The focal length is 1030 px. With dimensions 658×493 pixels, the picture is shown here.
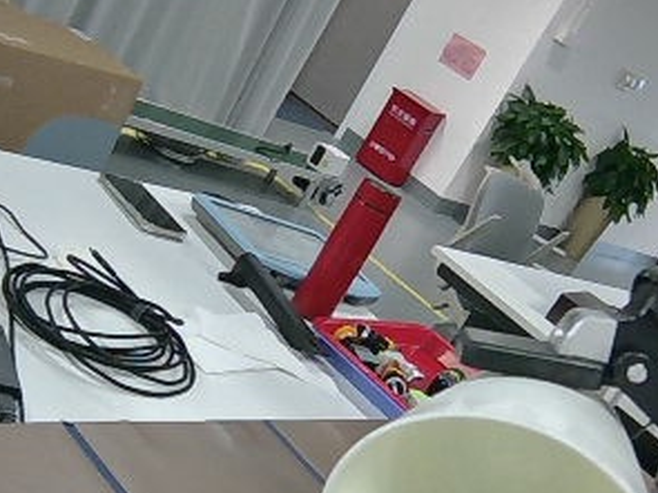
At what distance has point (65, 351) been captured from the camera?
1047mm

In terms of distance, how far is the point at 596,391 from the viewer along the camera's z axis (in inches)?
12.37

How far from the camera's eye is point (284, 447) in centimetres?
94.9

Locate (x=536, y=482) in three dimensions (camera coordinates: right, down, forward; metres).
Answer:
(0.055, 0.063, 0.275)

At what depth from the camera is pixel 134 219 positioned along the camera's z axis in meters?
1.483

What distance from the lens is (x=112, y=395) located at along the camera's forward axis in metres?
1.026

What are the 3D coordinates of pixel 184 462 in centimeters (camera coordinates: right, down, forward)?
(-11.8, 17.7, 83.2)

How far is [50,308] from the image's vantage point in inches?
43.22

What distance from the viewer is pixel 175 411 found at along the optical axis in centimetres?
106.5

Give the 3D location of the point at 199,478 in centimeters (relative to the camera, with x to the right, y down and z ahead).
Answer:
(-10.5, 18.8, 82.4)

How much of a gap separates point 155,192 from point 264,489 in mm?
848

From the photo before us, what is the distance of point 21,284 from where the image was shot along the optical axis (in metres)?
1.104

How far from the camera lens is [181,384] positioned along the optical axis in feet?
3.665
